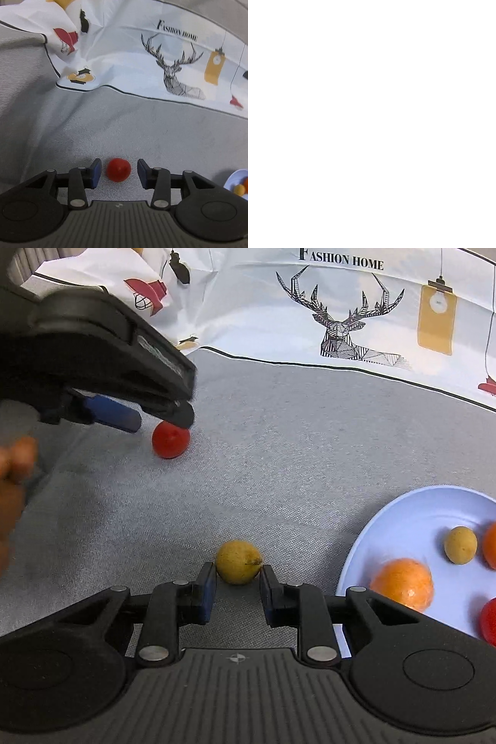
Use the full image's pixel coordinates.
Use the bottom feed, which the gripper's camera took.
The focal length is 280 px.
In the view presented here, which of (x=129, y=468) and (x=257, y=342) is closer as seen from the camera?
(x=129, y=468)

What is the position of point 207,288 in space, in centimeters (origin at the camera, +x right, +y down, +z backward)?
(-6.2, -33.8, -37.0)

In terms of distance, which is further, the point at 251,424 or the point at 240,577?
the point at 251,424

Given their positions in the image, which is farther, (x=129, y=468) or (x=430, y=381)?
(x=430, y=381)

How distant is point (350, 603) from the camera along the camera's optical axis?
0.278 feet

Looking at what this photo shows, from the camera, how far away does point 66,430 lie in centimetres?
26.7

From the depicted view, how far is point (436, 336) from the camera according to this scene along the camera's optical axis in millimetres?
318

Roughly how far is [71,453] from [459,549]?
352 millimetres

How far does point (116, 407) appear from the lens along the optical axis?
184 mm

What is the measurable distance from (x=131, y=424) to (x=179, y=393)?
0.325ft

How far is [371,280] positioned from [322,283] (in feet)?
0.252

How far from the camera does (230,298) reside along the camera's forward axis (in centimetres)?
37.8

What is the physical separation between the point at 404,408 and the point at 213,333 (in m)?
0.285

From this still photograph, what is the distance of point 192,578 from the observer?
175mm

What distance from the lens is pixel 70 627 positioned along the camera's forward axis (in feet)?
0.192

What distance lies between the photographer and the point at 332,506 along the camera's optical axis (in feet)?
0.657

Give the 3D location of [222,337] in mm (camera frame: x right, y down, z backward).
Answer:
(-32, -212, -339)
